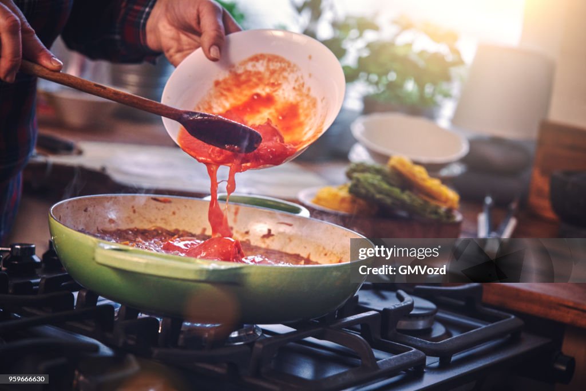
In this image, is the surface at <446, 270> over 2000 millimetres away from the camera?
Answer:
no
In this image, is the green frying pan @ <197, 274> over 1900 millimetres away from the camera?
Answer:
no
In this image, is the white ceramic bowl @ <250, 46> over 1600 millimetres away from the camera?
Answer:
no
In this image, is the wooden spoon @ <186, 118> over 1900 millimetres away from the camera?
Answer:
no
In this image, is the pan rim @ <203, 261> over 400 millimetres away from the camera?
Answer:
yes
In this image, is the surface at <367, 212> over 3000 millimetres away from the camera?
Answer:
no
